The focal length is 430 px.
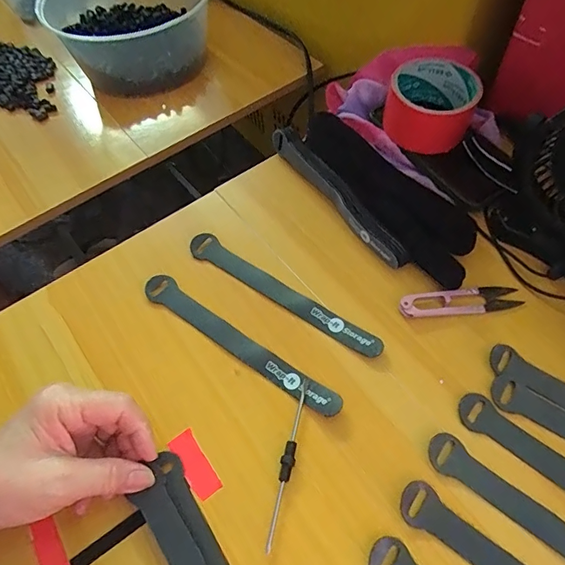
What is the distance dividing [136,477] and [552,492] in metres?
0.276

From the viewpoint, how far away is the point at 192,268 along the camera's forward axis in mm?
399

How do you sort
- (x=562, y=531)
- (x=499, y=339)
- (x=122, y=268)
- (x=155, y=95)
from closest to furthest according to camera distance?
(x=562, y=531), (x=499, y=339), (x=122, y=268), (x=155, y=95)

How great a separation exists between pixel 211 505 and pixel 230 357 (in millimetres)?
108

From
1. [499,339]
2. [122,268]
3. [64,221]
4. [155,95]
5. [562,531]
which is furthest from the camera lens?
[64,221]

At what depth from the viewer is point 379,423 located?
0.313m

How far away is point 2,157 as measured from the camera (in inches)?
24.74

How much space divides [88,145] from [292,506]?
1.909ft

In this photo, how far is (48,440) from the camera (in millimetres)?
257

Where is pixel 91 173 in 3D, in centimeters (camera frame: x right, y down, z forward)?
(-30.2, -17.2, 67.9)

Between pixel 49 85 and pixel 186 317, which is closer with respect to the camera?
pixel 186 317

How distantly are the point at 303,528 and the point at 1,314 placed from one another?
31.0cm

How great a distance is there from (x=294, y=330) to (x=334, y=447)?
0.099m

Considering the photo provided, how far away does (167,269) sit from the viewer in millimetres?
395

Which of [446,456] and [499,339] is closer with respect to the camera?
[446,456]

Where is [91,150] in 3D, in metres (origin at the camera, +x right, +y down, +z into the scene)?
(-0.289, -0.199, 0.651)

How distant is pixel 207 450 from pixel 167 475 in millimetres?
31

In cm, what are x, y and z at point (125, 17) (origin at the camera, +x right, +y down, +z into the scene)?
(-24.4, -41.0, 66.6)

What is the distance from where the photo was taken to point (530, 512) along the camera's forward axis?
0.924 ft

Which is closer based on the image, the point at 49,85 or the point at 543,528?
the point at 543,528

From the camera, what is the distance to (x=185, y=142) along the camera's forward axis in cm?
58.2

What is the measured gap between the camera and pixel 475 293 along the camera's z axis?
1.200ft

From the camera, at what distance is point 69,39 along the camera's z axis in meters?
0.551
